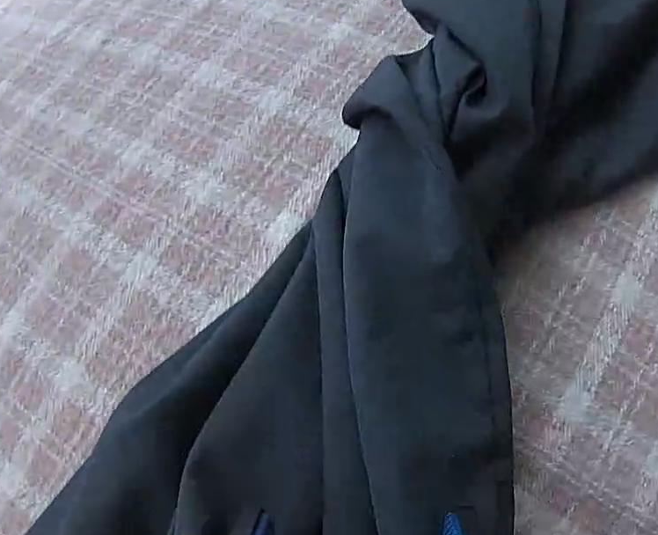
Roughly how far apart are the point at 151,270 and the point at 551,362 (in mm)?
141

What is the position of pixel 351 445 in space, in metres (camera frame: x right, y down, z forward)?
(0.005, 0.044, 0.128)

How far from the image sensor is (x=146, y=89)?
22.4cm

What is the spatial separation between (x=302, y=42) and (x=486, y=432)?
179mm

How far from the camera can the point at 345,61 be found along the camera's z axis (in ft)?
0.712

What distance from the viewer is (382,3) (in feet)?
0.757

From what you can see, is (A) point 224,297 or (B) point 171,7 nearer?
(A) point 224,297

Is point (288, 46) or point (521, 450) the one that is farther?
point (288, 46)

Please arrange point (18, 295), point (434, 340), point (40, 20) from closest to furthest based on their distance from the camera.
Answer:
point (434, 340) → point (18, 295) → point (40, 20)

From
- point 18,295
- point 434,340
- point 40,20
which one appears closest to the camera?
point 434,340

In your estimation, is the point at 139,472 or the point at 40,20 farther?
the point at 40,20

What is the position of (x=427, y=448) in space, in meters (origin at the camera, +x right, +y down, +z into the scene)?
(0.024, 0.043, 0.123)

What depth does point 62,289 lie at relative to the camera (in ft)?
0.624

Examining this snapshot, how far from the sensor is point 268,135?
0.673ft

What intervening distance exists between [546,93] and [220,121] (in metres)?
0.124

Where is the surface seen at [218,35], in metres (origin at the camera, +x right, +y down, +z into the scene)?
(-0.051, -0.110, 0.233)

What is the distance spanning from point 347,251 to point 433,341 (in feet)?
0.109

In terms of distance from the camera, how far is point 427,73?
17.2 centimetres

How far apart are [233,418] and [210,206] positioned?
0.086m

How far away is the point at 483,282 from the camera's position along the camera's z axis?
0.144 meters

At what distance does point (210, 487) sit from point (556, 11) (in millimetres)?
203

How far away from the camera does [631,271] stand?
0.561 ft

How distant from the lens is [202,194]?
19.8 centimetres
